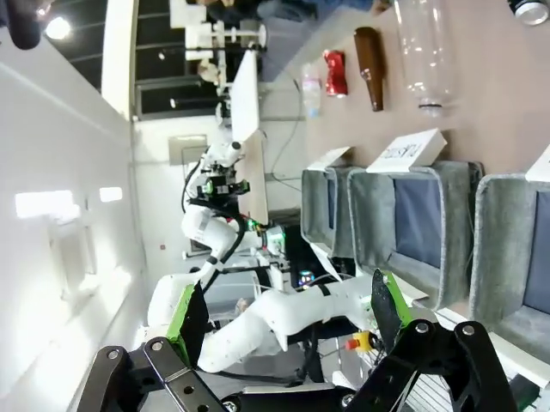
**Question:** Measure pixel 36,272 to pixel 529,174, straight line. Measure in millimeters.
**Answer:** 2550 millimeters

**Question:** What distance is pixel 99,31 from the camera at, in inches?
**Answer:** 194.4 inches

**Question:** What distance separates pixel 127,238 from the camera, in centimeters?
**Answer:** 443.7 centimeters

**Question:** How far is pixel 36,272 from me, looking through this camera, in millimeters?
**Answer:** 1775 millimeters

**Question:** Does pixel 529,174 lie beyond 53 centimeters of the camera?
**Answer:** nope

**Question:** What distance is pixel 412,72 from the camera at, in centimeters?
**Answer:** 49.3 centimeters

